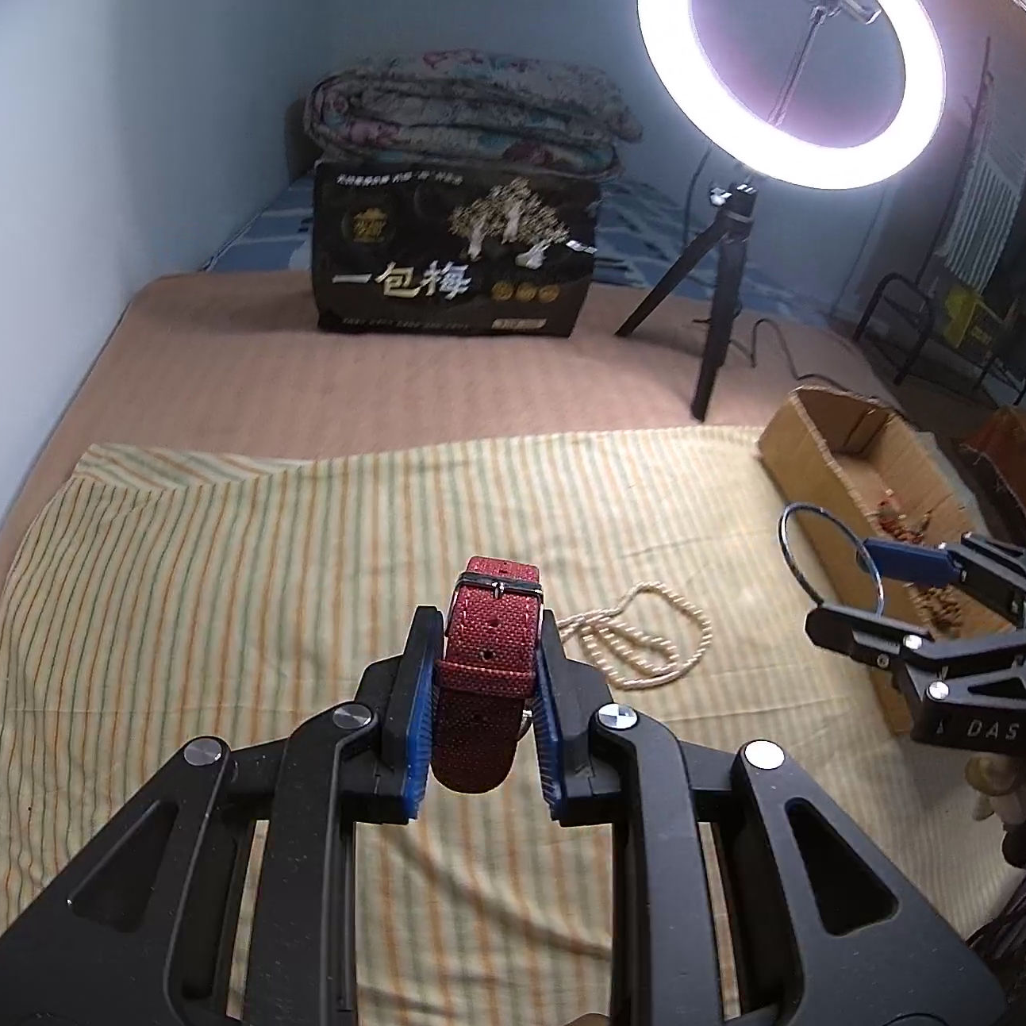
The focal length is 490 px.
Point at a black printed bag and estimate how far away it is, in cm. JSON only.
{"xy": [455, 253], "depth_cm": 36.2}
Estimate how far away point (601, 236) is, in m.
0.733
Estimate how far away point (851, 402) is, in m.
0.328
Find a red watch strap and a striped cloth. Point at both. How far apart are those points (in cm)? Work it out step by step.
Red watch strap: pixel (491, 642), depth ≈ 9.7 cm
Striped cloth: pixel (201, 594), depth ≈ 21.6 cm
Gap across the image ≈ 14.4 cm
Depth gap = 21.6 − 9.7 = 11.9 cm
Total distance = √(gap across the image² + depth gap²) = √(14.4² + 11.9²) = 18.7 cm
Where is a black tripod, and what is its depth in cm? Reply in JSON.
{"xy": [724, 309], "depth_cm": 34.6}
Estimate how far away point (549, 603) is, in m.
0.247
